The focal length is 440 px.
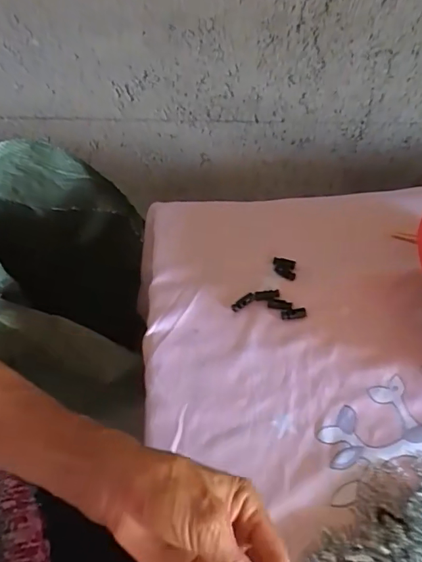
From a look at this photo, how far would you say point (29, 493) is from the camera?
0.464 meters

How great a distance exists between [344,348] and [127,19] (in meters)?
0.518

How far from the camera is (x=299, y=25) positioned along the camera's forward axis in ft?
2.010

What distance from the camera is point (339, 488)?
34.2cm

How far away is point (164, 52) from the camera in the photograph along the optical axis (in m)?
0.634

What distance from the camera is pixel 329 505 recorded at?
0.335m

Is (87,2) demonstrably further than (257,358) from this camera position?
Yes

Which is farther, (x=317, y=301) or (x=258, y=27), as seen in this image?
(x=258, y=27)

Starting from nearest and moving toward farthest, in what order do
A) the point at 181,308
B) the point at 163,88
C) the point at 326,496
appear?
the point at 326,496 < the point at 181,308 < the point at 163,88

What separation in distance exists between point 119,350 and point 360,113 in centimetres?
55.1

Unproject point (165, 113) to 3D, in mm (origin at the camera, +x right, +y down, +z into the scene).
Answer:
(-74, -278, 719)

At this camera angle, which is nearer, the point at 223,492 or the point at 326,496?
the point at 223,492

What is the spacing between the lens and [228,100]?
705 mm

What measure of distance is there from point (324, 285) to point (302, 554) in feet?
0.787

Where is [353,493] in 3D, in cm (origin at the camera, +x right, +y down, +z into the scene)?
(10.8, 15.8, 34.0)

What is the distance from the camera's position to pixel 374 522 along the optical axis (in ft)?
1.064

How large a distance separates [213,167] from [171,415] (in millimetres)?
550

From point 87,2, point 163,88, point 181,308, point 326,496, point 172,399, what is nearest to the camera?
point 326,496

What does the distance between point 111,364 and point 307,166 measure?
507mm

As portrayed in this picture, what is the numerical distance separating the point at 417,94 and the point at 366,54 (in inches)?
5.00

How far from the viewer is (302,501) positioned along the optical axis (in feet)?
1.101

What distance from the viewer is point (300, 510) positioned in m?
0.331

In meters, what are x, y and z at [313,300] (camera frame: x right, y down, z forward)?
(0.104, 0.019, 0.444)
